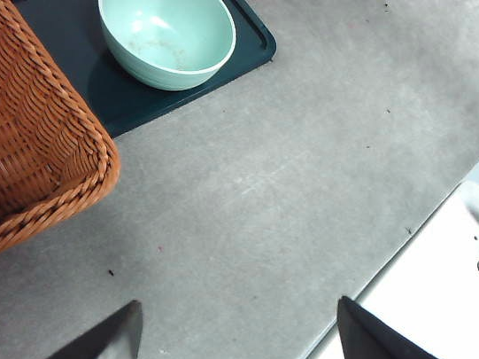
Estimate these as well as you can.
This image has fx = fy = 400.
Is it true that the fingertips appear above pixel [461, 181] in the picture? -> No.
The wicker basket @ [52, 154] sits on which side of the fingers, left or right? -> Left for the wicker basket @ [52, 154].
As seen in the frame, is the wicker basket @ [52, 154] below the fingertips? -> No.
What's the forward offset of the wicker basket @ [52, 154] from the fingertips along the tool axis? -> 20 centimeters forward.
